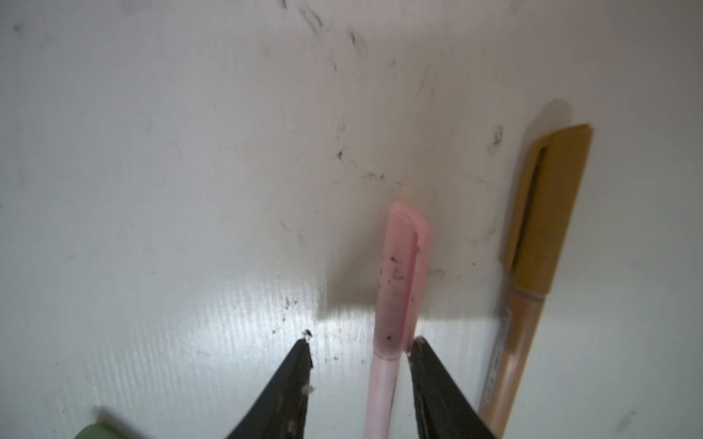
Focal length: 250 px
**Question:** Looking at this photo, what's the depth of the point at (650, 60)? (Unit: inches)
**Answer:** About 3.5 inches

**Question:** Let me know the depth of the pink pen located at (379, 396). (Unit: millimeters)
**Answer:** About 113 millimeters

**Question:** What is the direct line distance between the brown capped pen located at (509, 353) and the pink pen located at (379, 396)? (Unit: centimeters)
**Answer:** About 5.9 centimeters

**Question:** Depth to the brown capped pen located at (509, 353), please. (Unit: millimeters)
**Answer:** About 102 millimeters

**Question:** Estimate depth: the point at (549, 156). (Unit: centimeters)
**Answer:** About 8.7 centimeters

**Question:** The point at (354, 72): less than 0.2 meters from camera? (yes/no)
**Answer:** Yes

